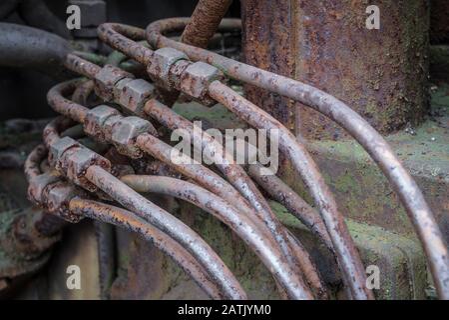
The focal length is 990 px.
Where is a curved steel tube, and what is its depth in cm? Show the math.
Position in the image: (192, 171)
Edge pixels: (58, 85), (325, 291)
Size in the image = √((325 - 58)² + (291 - 85)²) = 337 px
Real size ≈ 20.8 cm
Distance from the camera = focal length · real size / size in the image = 990 · 20.8 / 337 = 61.1 cm
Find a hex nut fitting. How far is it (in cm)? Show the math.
Position in the image: (81, 165)
Edge pixels: (62, 163), (110, 169)
Size in the image = √((110 - 62)² + (169 - 163)²) = 48 px
Real size ≈ 3.1 cm
Distance from the camera = focal length · real size / size in the image = 990 · 3.1 / 48 = 63.9 cm
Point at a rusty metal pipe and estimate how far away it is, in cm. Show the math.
Position in the image: (310, 181)
Edge pixels: (219, 81), (372, 297)
Size in the image = √((372 - 219)² + (297 - 81)²) = 265 px
Real size ≈ 14.9 cm
Distance from the camera = focal length · real size / size in the image = 990 · 14.9 / 265 = 55.7 cm
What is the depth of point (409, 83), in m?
0.654
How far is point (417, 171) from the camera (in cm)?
60.2
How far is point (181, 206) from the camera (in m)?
0.704
